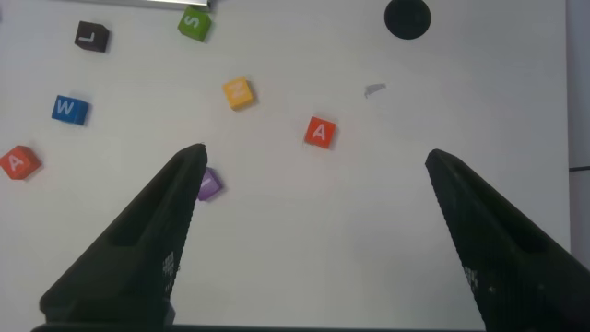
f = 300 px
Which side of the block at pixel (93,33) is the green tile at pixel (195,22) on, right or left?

right

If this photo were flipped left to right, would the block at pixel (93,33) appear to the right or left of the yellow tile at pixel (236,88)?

right

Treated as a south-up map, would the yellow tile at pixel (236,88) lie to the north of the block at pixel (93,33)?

yes

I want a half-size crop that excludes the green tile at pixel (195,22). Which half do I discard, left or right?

left

